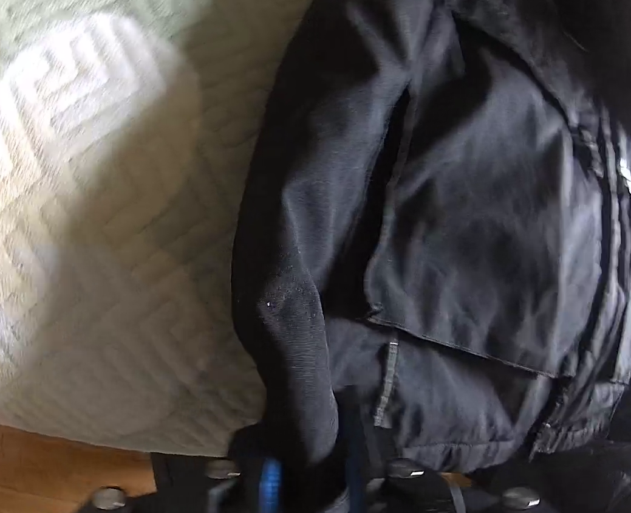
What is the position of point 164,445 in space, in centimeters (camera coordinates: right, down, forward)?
(-6.5, 7.8, 13.5)

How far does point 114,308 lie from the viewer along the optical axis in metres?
0.12

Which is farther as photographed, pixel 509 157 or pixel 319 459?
pixel 509 157

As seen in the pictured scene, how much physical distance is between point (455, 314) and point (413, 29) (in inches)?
4.74

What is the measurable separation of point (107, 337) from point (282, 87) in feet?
0.35

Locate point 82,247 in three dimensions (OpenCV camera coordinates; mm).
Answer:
(-76, -5, 107)

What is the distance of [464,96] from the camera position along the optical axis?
147 millimetres

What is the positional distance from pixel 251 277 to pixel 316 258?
2.4cm

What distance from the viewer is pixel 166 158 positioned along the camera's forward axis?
11.7 centimetres

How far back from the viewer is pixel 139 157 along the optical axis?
0.11 m

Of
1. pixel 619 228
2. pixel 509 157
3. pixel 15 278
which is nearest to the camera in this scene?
pixel 15 278

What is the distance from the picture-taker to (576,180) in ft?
0.60

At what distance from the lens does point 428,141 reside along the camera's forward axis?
0.14 m

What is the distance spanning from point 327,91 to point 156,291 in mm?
87

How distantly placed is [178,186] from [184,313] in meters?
0.04

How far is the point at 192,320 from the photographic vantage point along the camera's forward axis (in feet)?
0.42

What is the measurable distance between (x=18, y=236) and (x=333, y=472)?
125mm

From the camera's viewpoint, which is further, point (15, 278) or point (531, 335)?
point (531, 335)

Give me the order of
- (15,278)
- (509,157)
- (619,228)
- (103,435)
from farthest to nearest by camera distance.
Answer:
(619,228), (509,157), (103,435), (15,278)

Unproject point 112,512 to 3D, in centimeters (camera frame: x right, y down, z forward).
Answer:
(-4.4, 5.3, 5.7)

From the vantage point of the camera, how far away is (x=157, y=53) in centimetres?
11.1

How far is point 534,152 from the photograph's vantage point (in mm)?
162
